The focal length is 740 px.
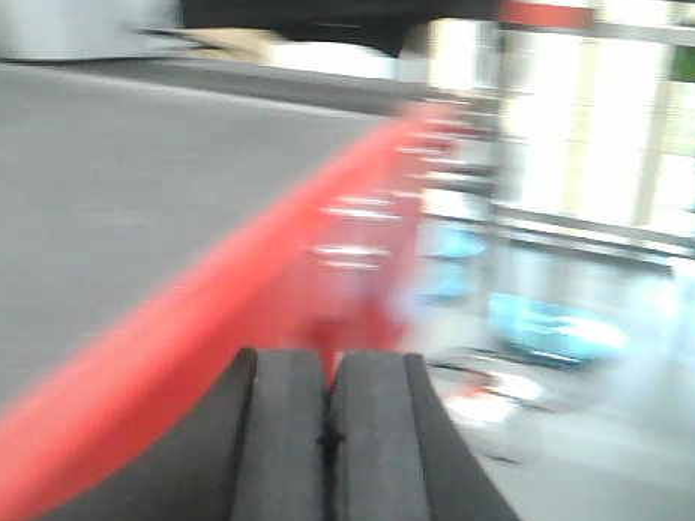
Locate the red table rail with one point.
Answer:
[150,350]

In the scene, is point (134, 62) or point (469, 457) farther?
point (134, 62)

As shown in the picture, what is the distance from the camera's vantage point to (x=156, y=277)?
50.0 centimetres

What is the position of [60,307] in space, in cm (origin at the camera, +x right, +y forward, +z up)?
(-17.5, 44.6, -2.8)

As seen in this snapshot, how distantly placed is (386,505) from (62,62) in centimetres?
113.7

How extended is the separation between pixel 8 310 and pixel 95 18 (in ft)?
2.502

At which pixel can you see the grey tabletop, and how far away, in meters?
(45,201), 0.619 meters

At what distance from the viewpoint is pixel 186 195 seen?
2.141 ft

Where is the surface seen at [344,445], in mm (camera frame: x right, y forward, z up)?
(0, 93, -23)

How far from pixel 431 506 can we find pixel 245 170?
2.181 ft

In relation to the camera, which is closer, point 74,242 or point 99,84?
point 74,242

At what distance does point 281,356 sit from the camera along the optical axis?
4.50 inches

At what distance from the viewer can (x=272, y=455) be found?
9.0cm

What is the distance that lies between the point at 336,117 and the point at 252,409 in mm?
839

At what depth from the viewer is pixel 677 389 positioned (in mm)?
2079

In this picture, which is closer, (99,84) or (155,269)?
(155,269)

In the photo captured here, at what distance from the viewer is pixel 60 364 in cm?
38.7

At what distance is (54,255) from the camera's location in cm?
52.4

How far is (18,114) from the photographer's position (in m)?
0.858
